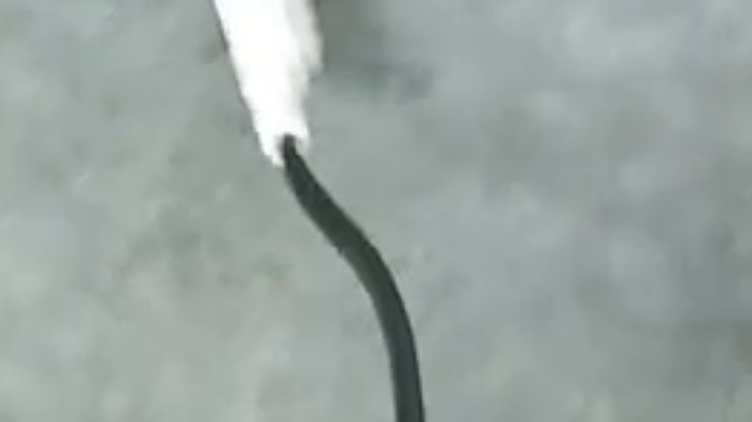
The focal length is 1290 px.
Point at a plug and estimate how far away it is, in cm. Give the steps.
Pixel: (268, 41)
Endpoints: (229, 62), (321, 36)
Size in pixels = √((321 − 229)² + (62 − 36)²) = 96 px
Physical size ≈ 1.8 cm
Distance = focal length × physical size / size in pixels = 1290 × 1.8 / 96 = 24.2 cm
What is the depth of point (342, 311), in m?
0.251
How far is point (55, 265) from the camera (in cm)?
23.8
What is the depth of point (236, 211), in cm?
24.5
